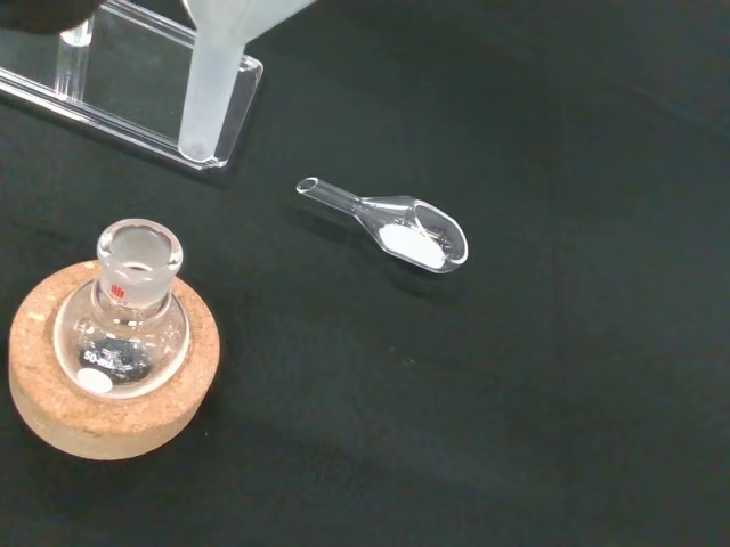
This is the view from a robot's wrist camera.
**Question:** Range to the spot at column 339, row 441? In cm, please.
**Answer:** roughly 32.7 cm

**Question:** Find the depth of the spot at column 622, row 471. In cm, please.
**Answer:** roughly 38.9 cm

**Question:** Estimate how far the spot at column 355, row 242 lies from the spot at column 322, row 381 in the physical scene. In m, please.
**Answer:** roughly 0.093 m

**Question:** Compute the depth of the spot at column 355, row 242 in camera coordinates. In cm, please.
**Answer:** roughly 39.9 cm

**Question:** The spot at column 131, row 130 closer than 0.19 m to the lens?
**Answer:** no

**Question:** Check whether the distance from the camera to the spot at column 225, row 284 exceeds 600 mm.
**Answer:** no

